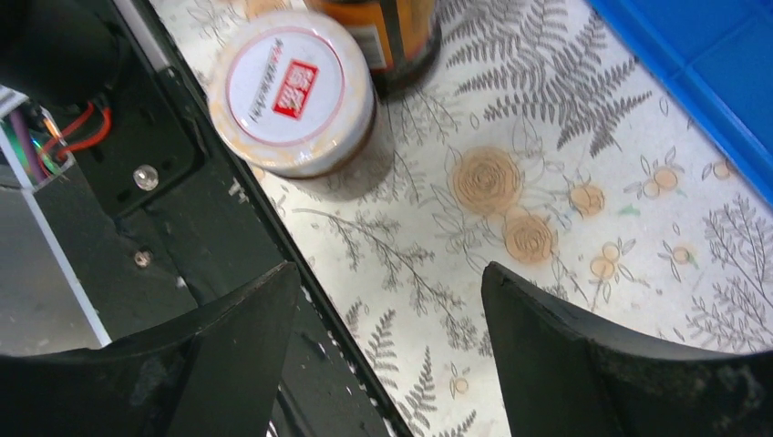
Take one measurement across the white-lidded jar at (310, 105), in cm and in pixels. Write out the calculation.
True size: about 5.8 cm
Opposite edges: (220, 135), (371, 85)
Size in pixels = sqrt((371 - 220)^2 + (135 - 85)^2) = 159 px
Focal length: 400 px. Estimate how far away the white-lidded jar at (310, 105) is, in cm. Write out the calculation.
Distance = focal length * true size / size in pixels = 400 * 5.8 / 159 = 14.6 cm
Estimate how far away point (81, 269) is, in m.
0.247
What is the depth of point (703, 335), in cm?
20.9
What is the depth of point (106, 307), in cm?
24.3
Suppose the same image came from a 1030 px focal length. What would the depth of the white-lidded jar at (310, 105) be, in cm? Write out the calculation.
Distance = focal length * true size / size in pixels = 1030 * 5.8 / 159 = 37.6 cm
